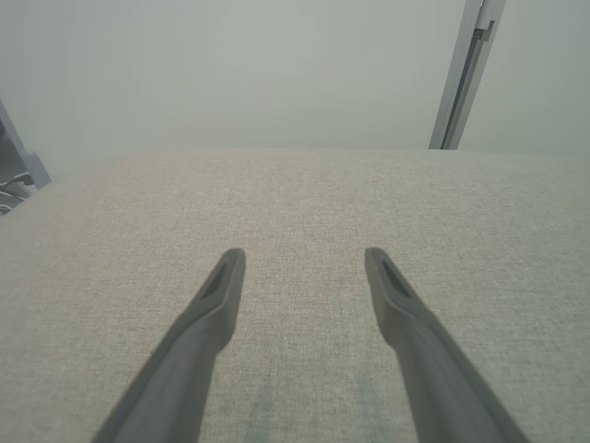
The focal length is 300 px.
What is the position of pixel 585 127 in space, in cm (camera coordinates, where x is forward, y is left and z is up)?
(61.6, -63.6, 20.9)

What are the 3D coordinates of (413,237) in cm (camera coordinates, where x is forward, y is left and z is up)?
(21.9, -8.8, -1.2)

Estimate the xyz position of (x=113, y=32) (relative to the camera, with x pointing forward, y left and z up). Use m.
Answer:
(0.572, 0.332, 0.347)

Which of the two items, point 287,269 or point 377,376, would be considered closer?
point 377,376

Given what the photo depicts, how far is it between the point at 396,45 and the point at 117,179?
524mm

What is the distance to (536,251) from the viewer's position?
20.3 centimetres

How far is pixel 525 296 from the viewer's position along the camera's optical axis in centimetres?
17.2

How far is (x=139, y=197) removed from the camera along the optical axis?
28.7 cm

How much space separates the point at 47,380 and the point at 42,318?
45 millimetres

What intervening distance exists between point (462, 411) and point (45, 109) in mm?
871

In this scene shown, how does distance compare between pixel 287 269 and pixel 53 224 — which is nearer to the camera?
pixel 287 269

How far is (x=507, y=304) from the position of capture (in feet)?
0.550

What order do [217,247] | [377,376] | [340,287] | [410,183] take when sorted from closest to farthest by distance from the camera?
[377,376], [340,287], [217,247], [410,183]

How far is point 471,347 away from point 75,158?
85.7cm

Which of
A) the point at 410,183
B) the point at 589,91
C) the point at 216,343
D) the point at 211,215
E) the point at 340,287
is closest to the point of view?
the point at 216,343

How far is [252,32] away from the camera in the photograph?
1.845 ft

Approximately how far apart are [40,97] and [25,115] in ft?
0.214

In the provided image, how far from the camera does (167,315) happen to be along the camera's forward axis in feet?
0.569

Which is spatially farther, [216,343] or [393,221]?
[393,221]

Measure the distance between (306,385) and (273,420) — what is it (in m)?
0.021

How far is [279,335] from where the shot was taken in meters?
0.160

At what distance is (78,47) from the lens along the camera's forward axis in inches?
23.14

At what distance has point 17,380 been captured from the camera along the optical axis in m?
0.149
